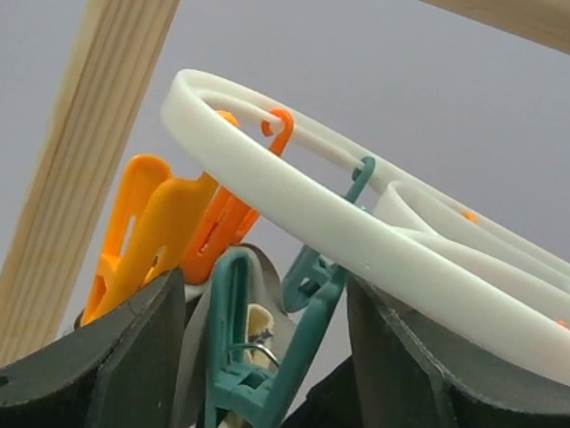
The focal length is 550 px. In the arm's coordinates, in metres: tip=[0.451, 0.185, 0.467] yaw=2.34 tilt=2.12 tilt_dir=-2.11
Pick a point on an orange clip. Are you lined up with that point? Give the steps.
Orange clip: pixel (228, 219)
Where the gripper would land if it went straight down: (249, 315)
Offset right in the image ≈ -0.015 m
Offset up in the image ≈ 0.012 m
Image right, in the arm's axes = (cos(yaw), sin(yaw)) = (cos(2.34), sin(2.34)) = (-0.696, 0.718)
Image up, in the arm's axes = (-sin(yaw), cos(yaw)) = (-0.718, -0.696)
Move = offset right × image right + offset up × image up = -0.015 × (-0.696, 0.718) + 0.012 × (-0.718, -0.696) = (0.002, -0.019) m
New position = tip + move = (0.451, 0.185) + (0.002, -0.019) = (0.453, 0.166) m
Length of the move = √(0.002² + (-0.019)²) = 0.019 m
Lined up (within 0.02 m)? 0.019 < 0.02, so yes
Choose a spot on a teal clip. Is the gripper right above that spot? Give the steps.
Teal clip: pixel (248, 389)
Where the gripper would land if it went straight down: (249, 315)
Offset right in the image ≈ 0.005 m
Offset up in the image ≈ -0.018 m
Image right, in the arm's axes = (cos(yaw), sin(yaw)) = (cos(2.34), sin(2.34)) = (-0.696, 0.718)
Image up, in the arm's axes = (-sin(yaw), cos(yaw)) = (-0.718, -0.696)
Move = offset right × image right + offset up × image up = 0.005 × (-0.696, 0.718) + (-0.018) × (-0.718, -0.696) = (0.009, 0.016) m
New position = tip + move = (0.451, 0.185) + (0.009, 0.016) = (0.460, 0.201) m
Length of the move = √(0.009² + 0.016²) = 0.018 m
Lined up (within 0.02 m)? 0.018 < 0.02, so yes
